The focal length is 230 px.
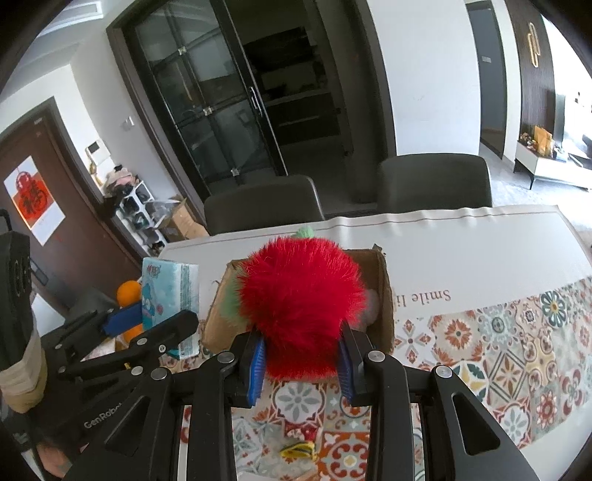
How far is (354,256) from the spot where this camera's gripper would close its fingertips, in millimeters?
193

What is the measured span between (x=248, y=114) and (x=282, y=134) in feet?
6.274

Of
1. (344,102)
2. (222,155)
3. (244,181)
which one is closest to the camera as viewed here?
(344,102)

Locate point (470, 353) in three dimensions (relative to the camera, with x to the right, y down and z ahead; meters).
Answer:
(0.289, 0.166, 0.277)

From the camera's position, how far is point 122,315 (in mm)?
139

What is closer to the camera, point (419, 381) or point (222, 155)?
point (419, 381)

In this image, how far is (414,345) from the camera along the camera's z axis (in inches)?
12.87

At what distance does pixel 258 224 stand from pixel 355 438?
0.591 metres

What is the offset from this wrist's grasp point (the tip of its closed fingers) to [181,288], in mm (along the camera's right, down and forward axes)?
(-82, -13, 12)

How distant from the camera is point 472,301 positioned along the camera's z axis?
336 mm

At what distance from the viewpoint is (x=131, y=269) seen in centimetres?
177.2

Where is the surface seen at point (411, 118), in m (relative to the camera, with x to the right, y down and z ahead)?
(0.634, -0.770, 1.003)

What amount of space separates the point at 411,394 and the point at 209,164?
1.786m

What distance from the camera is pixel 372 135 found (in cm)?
133.5

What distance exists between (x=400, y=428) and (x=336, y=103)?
159.6 centimetres

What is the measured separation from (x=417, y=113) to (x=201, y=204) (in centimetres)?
171.8

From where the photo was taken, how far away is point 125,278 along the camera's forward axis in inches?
67.25

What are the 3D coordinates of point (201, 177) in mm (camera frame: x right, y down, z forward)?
(-766, -605, 1605)

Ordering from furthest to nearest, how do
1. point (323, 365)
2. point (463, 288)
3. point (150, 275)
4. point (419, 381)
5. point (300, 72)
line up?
point (300, 72)
point (463, 288)
point (150, 275)
point (323, 365)
point (419, 381)

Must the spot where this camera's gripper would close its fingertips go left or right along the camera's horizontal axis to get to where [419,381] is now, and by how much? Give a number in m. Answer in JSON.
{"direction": "right", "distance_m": 0.042}

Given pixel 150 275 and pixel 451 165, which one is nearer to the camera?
pixel 150 275

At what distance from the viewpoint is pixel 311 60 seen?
2278mm

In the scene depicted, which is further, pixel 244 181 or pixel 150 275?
pixel 244 181

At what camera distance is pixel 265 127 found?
4.175 ft

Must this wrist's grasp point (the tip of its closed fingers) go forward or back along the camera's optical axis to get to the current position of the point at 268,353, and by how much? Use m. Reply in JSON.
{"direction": "back", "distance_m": 0.034}

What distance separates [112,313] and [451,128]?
1.570 m

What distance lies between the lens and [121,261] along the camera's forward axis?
5.471ft
